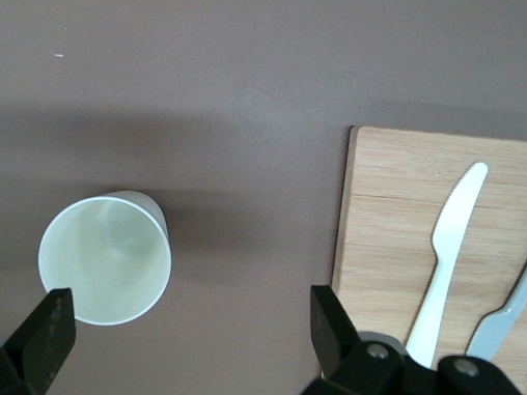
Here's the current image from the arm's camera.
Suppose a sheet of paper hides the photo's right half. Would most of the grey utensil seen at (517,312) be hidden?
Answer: Yes
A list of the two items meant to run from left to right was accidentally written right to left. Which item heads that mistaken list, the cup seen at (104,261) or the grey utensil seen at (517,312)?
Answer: The grey utensil
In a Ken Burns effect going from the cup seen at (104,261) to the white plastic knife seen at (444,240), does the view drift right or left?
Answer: Right
